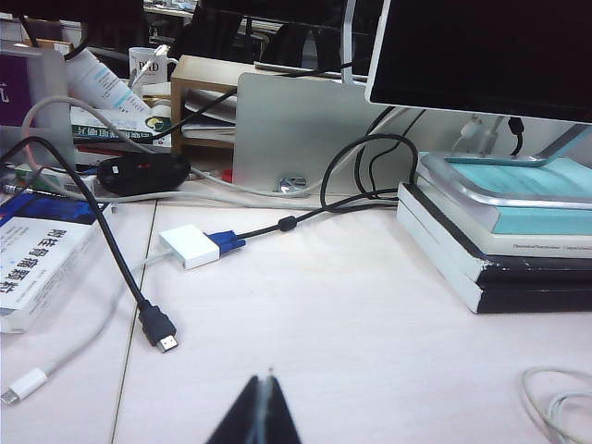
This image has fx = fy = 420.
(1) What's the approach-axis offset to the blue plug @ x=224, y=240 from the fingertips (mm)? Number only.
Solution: 321
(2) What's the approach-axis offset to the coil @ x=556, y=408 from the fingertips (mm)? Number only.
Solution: 155
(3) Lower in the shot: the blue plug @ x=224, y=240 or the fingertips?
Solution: the fingertips
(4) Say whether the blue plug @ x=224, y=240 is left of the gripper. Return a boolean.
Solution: true
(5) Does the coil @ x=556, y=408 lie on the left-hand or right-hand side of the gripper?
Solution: right
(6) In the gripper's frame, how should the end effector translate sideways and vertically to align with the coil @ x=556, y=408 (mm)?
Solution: right: 205; down: 207
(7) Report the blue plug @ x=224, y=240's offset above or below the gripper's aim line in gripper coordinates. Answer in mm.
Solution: down: 155
